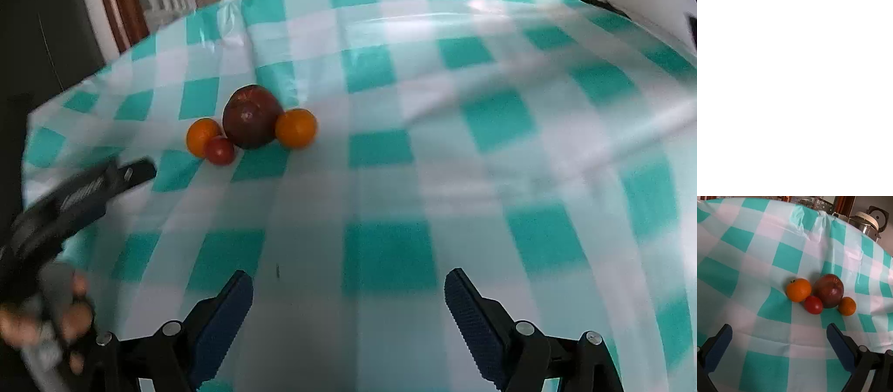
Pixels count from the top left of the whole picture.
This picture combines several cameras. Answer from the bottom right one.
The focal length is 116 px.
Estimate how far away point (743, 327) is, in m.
0.152
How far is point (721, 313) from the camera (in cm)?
12.6
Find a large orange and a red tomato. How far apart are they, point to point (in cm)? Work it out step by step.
Large orange: pixel (798, 290), depth: about 19.5 cm
Red tomato: pixel (813, 304), depth: about 19.1 cm
Offset across the image: about 3.6 cm
Depth offset = 19.5 - 19.1 = 0.4 cm
Straight-line distance = sqrt(offset across the image^2 + depth offset^2) = sqrt(3.6^2 + 0.4^2) = 3.6 cm
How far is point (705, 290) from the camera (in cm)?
10.6
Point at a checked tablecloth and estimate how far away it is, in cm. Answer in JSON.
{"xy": [761, 274], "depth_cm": 20.2}
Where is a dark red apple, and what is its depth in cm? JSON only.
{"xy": [829, 290], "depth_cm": 19.4}
